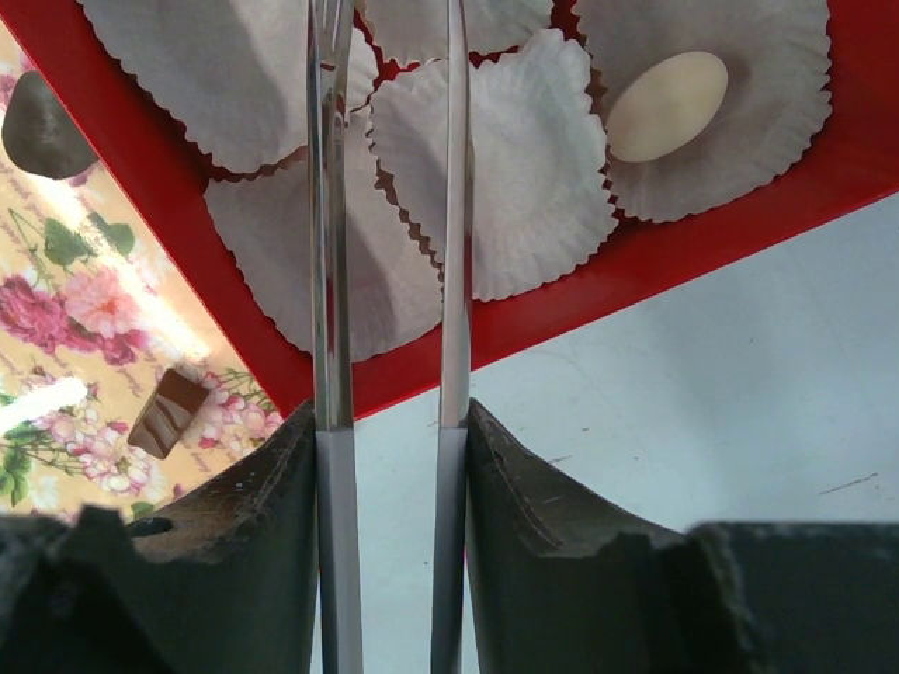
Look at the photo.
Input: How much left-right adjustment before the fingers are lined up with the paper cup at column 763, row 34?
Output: 11.6 cm to the right
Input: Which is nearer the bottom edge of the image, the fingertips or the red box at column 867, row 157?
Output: The fingertips
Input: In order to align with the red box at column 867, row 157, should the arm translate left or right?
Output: Right
